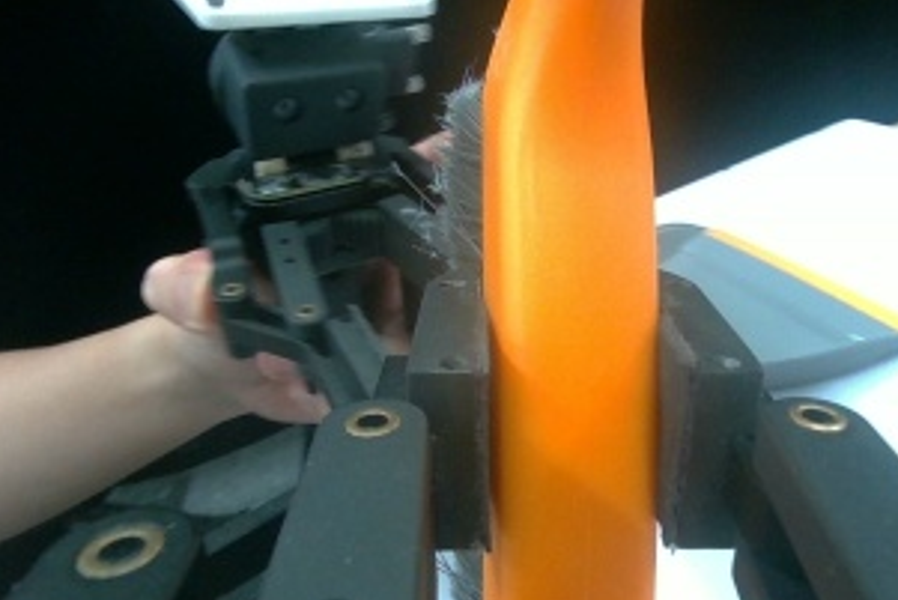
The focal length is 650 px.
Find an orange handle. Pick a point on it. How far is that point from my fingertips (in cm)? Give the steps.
Where the fingertips would meet: at (560, 365), depth ≈ 11.2 cm
Orange handle: at (571, 311), depth ≈ 8.1 cm
Ahead = object depth − fingertip depth = 8.1 − 11.2 = -3.1 cm
Right of the fingertips ≈ -0.1 cm
Down from the fingertips ≈ -0.9 cm
Distance = √(ahead² + right² + down²) = √((-3.1)² + (-0.1)² + (-0.9)²) = 3.2 cm
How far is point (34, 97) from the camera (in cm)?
70.7
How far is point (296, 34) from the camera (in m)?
0.202
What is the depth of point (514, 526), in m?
0.085
